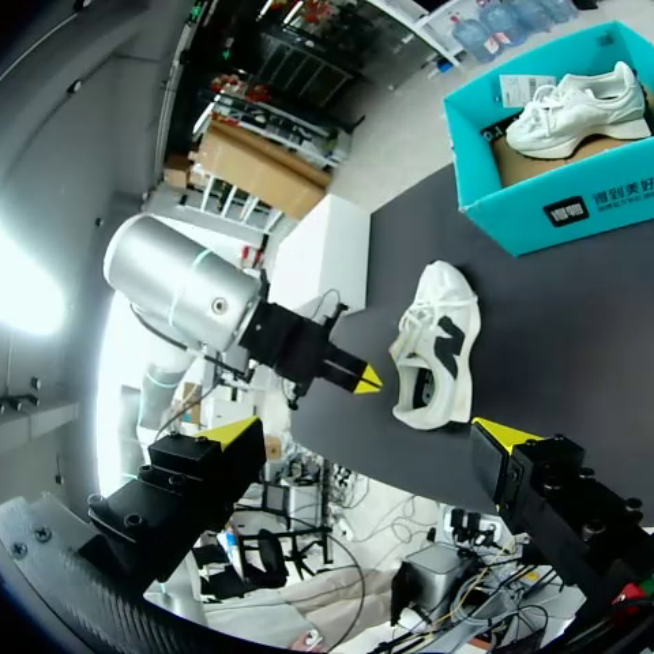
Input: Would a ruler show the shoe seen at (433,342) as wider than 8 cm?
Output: yep
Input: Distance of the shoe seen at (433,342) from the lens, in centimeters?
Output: approximately 42.1 cm
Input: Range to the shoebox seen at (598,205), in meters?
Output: approximately 0.251 m
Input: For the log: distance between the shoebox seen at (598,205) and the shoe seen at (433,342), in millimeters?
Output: approximately 309 mm
